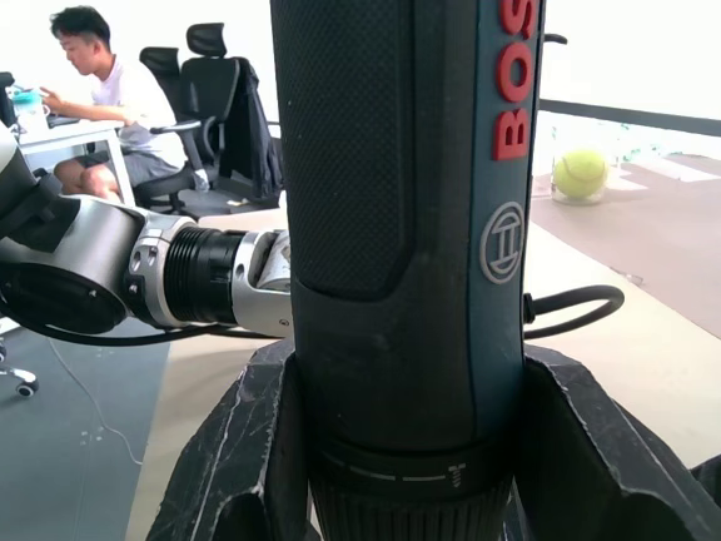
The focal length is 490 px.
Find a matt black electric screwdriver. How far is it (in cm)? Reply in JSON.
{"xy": [408, 97], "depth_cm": 5.8}
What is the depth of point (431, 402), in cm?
7.0
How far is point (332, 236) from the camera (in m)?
0.066
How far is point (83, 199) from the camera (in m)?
0.278
